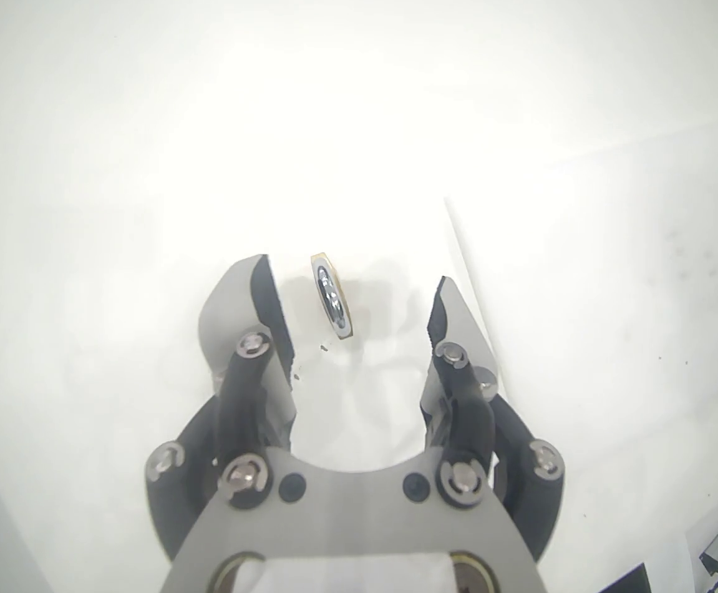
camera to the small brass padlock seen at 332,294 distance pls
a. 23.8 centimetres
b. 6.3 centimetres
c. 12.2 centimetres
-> c. 12.2 centimetres
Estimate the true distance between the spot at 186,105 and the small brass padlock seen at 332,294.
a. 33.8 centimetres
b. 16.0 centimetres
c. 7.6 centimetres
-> b. 16.0 centimetres
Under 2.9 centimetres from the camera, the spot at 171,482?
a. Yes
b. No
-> b. No
